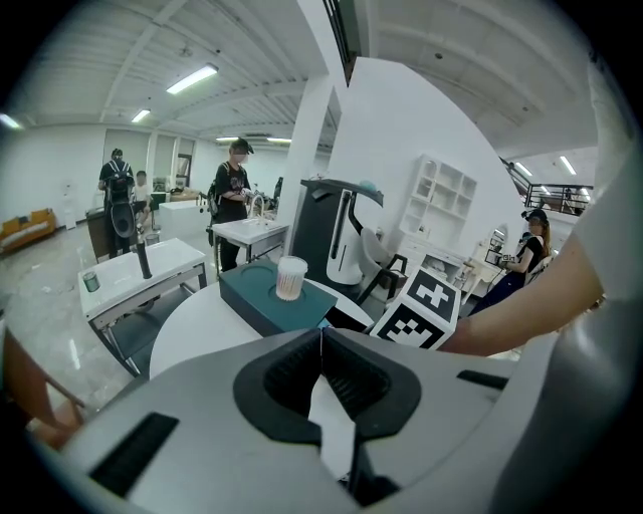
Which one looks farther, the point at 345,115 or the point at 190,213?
the point at 190,213

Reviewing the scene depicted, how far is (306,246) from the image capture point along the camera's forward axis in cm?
135.9

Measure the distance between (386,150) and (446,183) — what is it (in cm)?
116.0

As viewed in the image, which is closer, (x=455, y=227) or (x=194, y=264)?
(x=194, y=264)

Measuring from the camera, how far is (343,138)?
2.34m

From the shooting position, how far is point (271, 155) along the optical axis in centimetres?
581.8

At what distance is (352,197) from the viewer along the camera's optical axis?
3.772ft

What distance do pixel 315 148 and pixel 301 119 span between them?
1.277 feet

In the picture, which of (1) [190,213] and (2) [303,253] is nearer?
(2) [303,253]

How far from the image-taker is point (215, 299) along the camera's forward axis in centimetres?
33.3

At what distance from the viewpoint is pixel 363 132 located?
222.0cm

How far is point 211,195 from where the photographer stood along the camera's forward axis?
1.44 metres

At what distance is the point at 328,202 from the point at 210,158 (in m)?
7.32

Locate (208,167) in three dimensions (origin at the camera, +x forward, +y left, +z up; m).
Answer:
(5.150, 4.998, 3.831)

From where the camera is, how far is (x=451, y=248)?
220.3 cm

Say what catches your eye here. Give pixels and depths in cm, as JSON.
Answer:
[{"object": "person", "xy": [233, 191], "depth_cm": 145.1}]

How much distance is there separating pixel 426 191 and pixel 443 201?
352 millimetres

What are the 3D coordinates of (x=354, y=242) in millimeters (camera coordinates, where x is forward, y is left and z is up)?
(1256, -261, 103)
